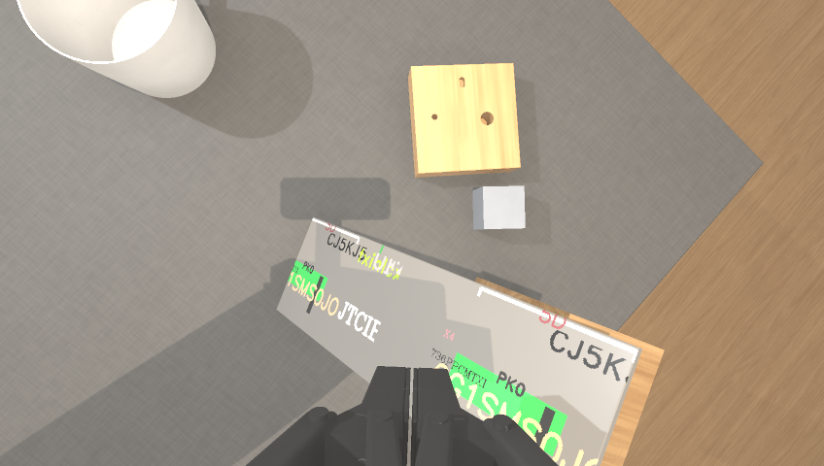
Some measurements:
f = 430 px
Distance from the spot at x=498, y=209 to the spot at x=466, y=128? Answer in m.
About 0.069 m.
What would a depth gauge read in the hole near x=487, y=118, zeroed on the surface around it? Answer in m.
About 0.019 m.
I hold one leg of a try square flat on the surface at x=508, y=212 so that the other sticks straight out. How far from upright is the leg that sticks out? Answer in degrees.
About 0 deg.
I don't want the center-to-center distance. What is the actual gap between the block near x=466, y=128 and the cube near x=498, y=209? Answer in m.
About 0.014 m.
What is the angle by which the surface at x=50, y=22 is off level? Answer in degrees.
About 87 deg.
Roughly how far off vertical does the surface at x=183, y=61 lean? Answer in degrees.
About 4 deg.
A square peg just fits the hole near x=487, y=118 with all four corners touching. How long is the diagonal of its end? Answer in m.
About 0.011 m.
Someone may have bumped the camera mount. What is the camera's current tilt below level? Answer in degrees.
About 84 deg.
